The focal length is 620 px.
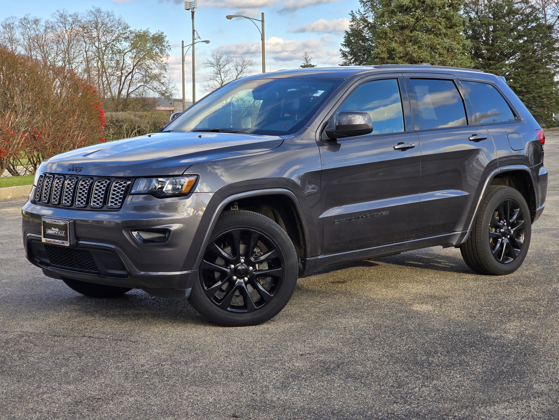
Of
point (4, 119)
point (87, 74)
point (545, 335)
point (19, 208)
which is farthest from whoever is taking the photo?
point (87, 74)

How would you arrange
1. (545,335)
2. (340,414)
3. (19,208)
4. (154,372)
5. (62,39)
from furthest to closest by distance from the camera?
(62,39), (19,208), (545,335), (154,372), (340,414)

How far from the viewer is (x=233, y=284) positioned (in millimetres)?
4250

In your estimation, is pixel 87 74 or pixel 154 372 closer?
pixel 154 372

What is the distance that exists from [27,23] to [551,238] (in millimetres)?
39425

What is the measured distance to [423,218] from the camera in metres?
5.17

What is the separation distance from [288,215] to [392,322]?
3.50 feet

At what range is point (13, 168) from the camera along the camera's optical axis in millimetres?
16704

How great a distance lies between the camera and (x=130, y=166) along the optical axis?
3988 mm

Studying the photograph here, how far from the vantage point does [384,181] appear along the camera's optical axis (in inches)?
192

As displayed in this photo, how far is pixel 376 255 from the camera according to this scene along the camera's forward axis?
4.99 m

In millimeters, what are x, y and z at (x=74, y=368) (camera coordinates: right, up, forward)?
(-1179, -909, 3580)

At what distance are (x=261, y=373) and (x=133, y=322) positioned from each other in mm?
1377

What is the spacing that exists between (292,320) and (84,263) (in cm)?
151

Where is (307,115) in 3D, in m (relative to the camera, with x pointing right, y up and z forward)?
(0.21, 0.72, 4.73)

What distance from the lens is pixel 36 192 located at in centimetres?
453

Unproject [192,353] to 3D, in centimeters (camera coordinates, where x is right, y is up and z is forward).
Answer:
(-54, -88, 383)

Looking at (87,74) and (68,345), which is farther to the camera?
(87,74)

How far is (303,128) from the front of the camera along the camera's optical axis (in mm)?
4570

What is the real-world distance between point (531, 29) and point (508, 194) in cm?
5387

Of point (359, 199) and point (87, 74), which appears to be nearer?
point (359, 199)

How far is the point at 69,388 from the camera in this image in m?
3.30

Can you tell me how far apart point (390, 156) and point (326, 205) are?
2.49ft
